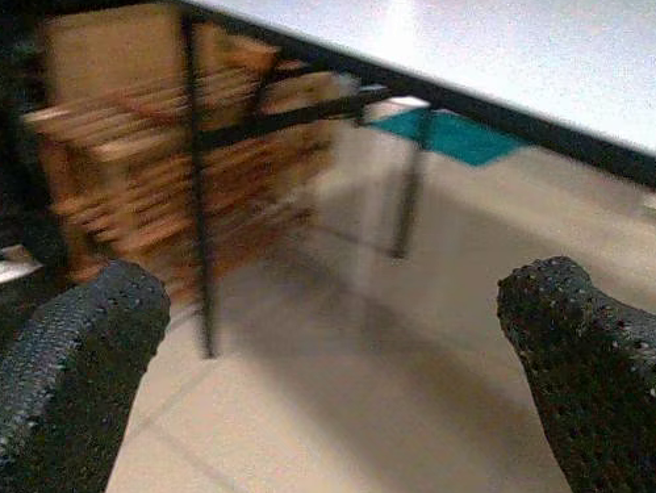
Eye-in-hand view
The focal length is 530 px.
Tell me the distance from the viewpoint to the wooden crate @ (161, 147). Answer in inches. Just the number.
33.9

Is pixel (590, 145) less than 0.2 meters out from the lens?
no

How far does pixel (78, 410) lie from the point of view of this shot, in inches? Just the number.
2.6

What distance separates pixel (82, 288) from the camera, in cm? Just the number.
7.8

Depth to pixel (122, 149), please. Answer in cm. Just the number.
81.5

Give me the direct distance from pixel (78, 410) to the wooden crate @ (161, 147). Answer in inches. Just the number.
33.5

